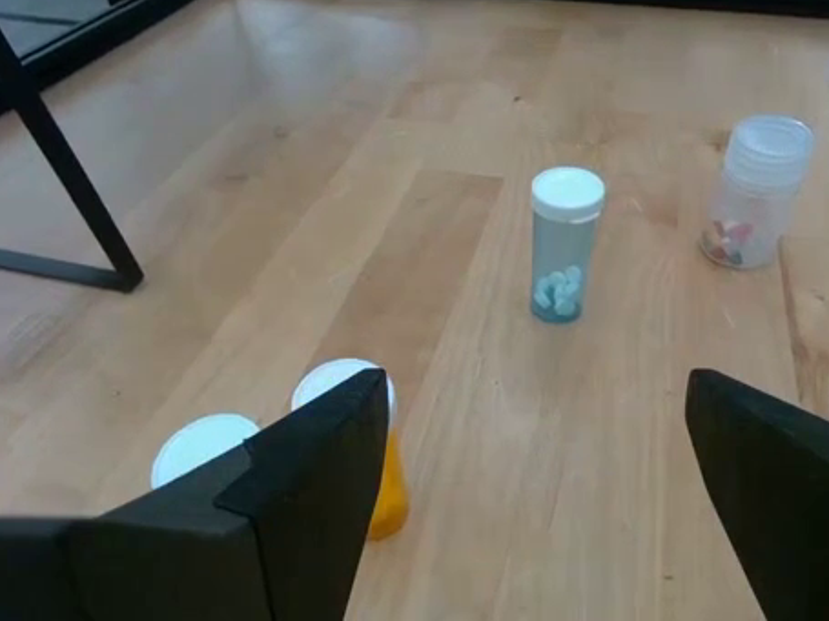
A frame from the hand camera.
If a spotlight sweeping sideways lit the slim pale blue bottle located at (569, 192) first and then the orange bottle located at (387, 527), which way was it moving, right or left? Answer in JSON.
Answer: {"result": "left"}
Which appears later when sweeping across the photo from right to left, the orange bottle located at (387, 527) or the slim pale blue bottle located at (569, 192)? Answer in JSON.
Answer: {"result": "the orange bottle"}
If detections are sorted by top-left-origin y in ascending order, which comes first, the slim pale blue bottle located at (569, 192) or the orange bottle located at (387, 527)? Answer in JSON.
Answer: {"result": "the slim pale blue bottle"}
